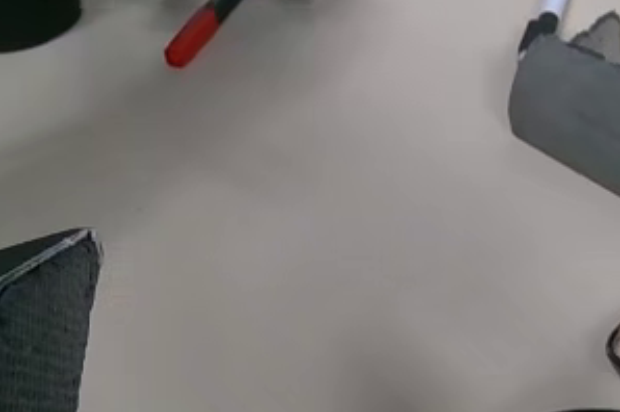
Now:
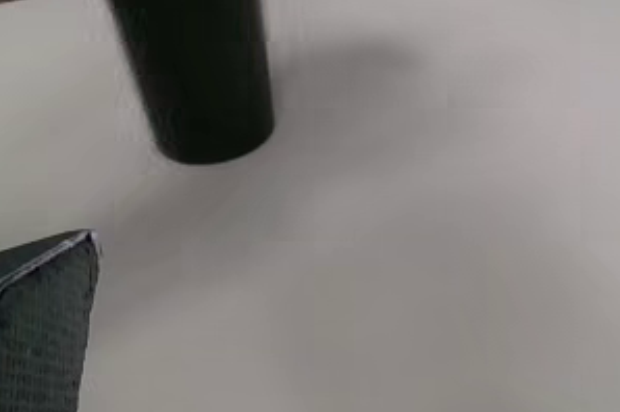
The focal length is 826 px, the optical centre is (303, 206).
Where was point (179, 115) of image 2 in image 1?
out of view
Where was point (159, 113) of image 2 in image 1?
out of view
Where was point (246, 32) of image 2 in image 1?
out of view
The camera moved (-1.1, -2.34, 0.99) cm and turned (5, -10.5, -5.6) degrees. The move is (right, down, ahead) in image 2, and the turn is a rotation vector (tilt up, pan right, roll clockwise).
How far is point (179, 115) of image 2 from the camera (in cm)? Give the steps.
Match in image 1: out of view, so can't triangulate
Depth by eye ≈ 37.9 cm
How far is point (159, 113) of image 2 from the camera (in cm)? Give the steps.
Match in image 1: out of view, so can't triangulate
Depth by eye ≈ 38.6 cm
